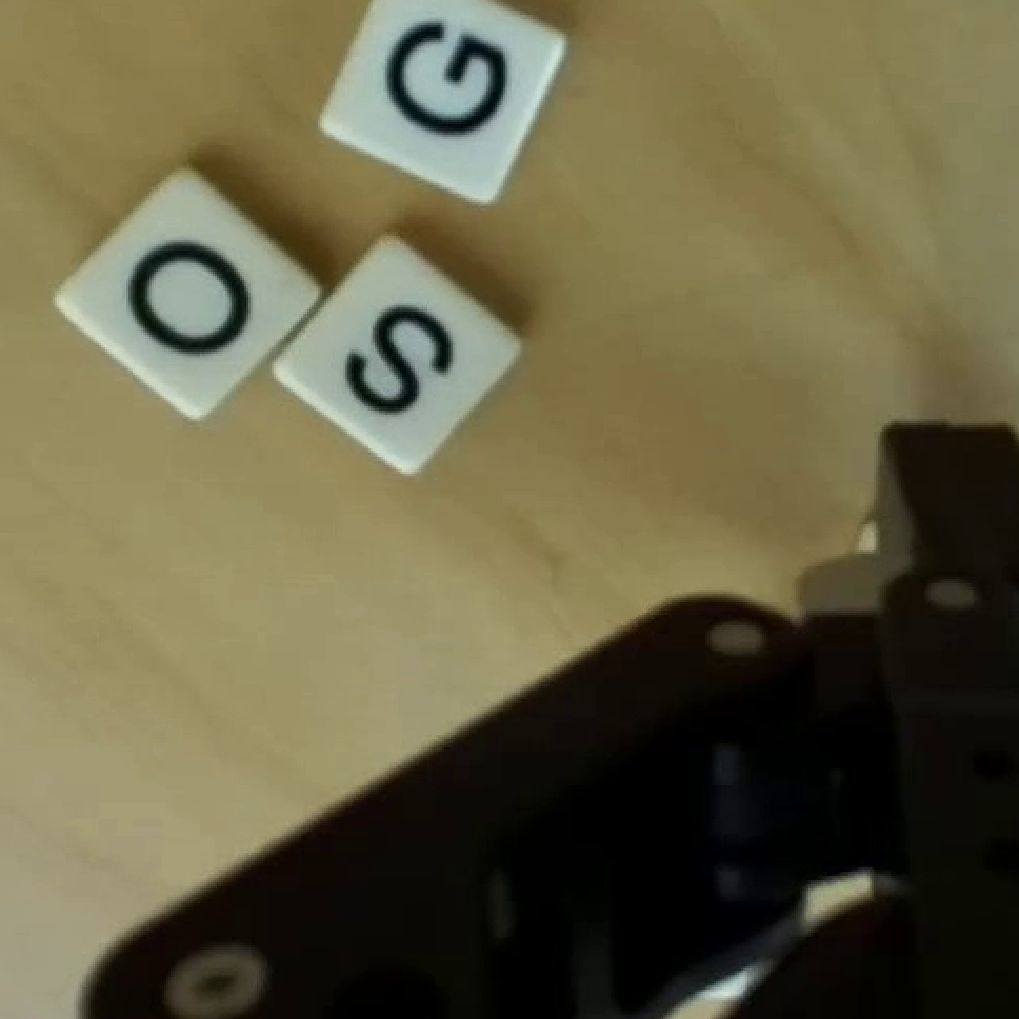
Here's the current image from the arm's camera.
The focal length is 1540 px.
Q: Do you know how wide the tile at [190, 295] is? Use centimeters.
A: Approximately 2 cm.
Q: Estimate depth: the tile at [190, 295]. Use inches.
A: Approximately 6 in.
